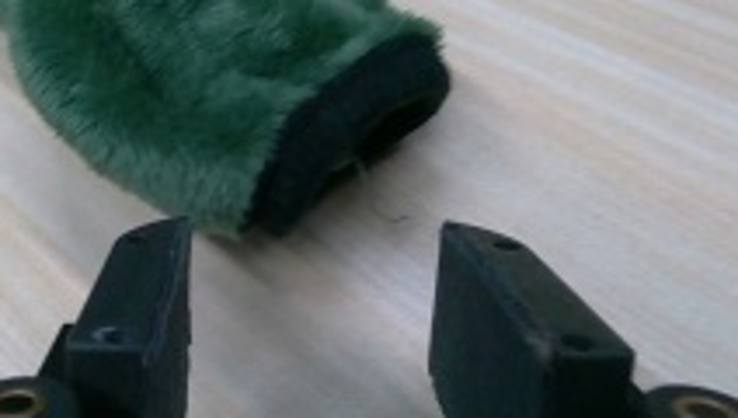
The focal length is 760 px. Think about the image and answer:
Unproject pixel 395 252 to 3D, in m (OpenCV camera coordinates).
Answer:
(0.004, 0.008, 0.135)

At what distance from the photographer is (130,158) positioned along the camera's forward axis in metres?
0.12

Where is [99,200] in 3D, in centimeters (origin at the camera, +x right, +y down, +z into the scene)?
(-5.2, -0.2, 14.0)

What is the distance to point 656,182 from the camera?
0.14 m

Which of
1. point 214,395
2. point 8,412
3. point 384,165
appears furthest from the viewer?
point 384,165

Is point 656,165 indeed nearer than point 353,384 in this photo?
No

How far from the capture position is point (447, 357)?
9.8cm

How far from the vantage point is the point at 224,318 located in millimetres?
127

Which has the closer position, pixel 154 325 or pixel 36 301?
pixel 154 325

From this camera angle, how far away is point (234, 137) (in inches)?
4.82

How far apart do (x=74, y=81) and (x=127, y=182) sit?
0.02 metres

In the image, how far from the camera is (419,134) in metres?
0.15

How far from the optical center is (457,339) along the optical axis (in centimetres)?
9.2

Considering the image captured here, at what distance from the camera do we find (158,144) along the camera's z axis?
0.12 m

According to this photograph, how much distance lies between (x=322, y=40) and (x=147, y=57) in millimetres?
32

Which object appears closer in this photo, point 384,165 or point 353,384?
point 353,384

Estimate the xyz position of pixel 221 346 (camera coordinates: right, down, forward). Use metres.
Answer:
(-0.025, 0.023, 0.125)

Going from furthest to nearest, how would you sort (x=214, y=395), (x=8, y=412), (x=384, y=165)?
(x=384, y=165) > (x=214, y=395) > (x=8, y=412)

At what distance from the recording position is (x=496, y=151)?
0.480 ft

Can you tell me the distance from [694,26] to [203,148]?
0.10 metres

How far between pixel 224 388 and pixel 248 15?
0.06 m

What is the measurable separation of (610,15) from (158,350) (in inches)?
5.07

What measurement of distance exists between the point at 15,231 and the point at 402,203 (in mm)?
73
